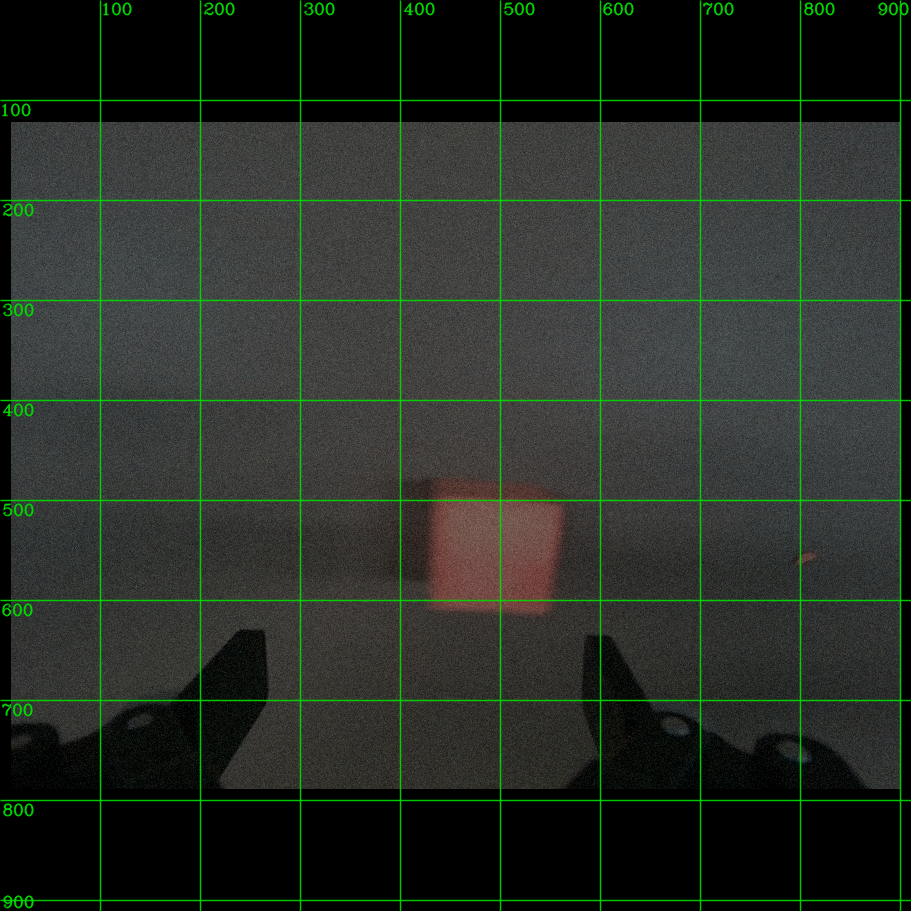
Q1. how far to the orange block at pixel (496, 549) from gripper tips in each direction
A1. right: 0.028 m, up: 0.010 m, forward: 0.102 m

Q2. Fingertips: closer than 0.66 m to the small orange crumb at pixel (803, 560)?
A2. yes

